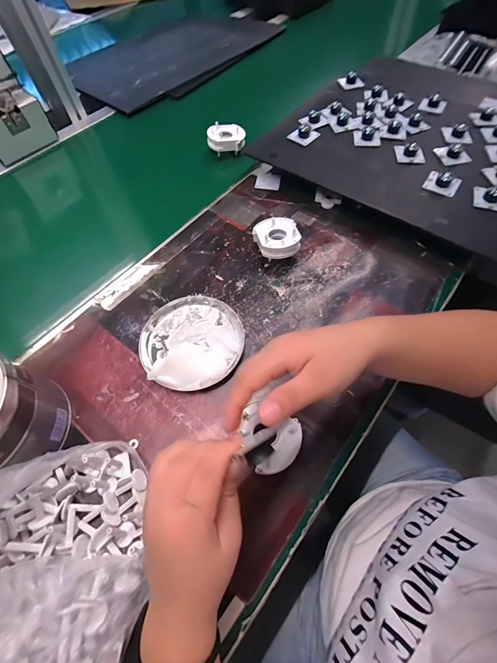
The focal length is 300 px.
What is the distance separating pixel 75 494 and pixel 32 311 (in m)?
0.984

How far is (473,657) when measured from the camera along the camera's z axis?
181mm

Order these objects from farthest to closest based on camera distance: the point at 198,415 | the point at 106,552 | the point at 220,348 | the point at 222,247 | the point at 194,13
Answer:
1. the point at 194,13
2. the point at 222,247
3. the point at 220,348
4. the point at 198,415
5. the point at 106,552

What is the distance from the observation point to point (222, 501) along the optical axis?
0.671 ft

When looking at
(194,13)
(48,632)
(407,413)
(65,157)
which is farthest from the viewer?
(194,13)

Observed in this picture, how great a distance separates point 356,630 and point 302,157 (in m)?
0.596

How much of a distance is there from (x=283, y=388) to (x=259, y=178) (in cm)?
46.2

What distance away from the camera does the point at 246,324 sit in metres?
0.398

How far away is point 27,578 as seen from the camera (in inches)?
9.98

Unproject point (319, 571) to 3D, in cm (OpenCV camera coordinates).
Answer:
(9.6, 32.5, 40.6)

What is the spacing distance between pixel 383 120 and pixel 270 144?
0.694 ft

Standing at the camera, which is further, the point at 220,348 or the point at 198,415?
the point at 220,348

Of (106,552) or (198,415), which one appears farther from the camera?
(198,415)

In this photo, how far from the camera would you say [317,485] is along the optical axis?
304 millimetres

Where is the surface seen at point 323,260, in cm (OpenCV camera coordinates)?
(11.1, -10.5, 44.4)

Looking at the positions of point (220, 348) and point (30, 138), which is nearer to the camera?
point (220, 348)

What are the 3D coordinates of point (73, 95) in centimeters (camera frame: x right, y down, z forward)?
(-38.0, -51.1, 65.0)

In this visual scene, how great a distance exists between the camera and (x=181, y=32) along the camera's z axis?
0.948 meters

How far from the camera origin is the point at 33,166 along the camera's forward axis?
63.4 centimetres

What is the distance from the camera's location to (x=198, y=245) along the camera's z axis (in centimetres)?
46.7

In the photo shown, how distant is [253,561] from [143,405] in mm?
194

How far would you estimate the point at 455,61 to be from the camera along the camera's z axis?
2.266ft

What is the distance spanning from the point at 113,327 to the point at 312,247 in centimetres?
31.0
